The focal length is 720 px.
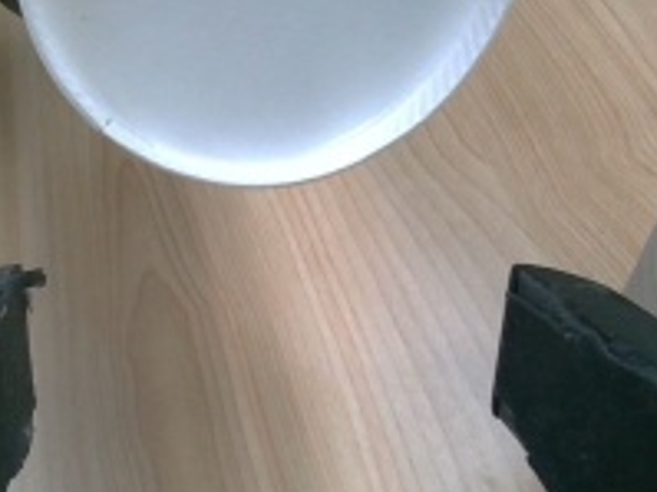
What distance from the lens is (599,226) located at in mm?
257

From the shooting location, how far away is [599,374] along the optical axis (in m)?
0.083

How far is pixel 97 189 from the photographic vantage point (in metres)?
0.277

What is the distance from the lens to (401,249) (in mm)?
253

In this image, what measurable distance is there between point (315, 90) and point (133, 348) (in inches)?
5.28

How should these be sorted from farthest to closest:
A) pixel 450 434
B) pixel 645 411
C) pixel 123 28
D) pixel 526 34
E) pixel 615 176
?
pixel 526 34 > pixel 615 176 > pixel 450 434 > pixel 123 28 > pixel 645 411

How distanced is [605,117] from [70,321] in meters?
0.210

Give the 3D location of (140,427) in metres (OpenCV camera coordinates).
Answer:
(-0.058, 0.056, 0.214)

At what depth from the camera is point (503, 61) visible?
1.022 feet

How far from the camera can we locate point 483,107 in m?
0.295

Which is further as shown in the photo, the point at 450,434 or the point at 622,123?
the point at 622,123

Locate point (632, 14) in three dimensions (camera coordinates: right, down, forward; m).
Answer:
(0.123, -0.095, 0.325)

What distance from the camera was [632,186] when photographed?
267 millimetres

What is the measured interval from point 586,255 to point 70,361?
17.3 centimetres

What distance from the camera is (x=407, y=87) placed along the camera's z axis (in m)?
0.132

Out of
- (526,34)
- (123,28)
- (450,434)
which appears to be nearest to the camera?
(123,28)

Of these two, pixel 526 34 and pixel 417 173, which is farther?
pixel 526 34

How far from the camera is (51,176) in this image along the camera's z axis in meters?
0.283

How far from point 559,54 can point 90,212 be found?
199mm

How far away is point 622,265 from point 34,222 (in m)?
0.209

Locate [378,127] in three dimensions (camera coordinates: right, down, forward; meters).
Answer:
(0.008, -0.021, 0.132)

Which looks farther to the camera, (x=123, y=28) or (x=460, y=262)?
(x=460, y=262)

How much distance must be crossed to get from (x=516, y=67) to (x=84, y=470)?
8.97 inches
